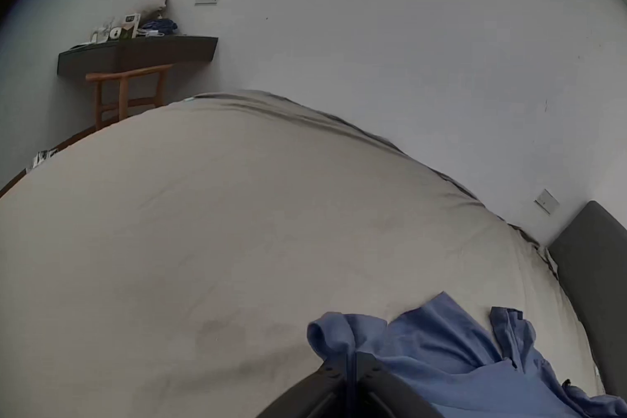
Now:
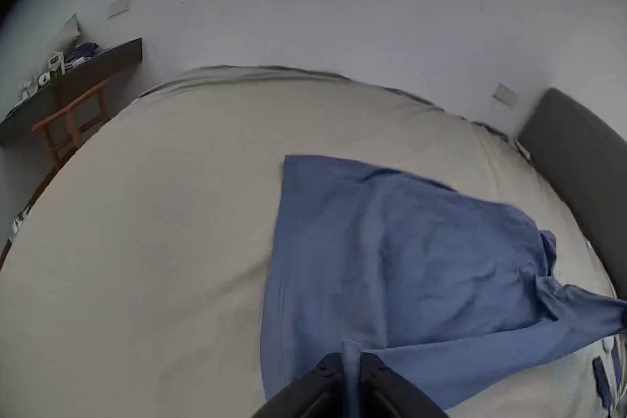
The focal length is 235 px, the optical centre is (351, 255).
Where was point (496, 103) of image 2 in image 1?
[535, 208]
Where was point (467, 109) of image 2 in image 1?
[506, 209]
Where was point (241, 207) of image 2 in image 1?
[249, 277]
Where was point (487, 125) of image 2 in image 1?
[522, 230]
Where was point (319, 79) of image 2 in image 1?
[373, 143]
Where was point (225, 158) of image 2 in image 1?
[250, 204]
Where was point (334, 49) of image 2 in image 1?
[395, 117]
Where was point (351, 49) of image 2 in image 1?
[410, 122]
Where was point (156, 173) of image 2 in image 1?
[170, 191]
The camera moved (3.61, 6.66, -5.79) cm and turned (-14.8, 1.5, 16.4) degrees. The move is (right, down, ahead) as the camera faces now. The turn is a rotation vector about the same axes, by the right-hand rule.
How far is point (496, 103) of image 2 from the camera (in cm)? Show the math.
Match in image 1: (535, 208)
Lens distortion: too large to triangulate
Estimated depth ≈ 102.2 cm
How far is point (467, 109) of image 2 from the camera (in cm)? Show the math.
Match in image 1: (506, 209)
Lens distortion: too large to triangulate
Estimated depth ≈ 107.4 cm
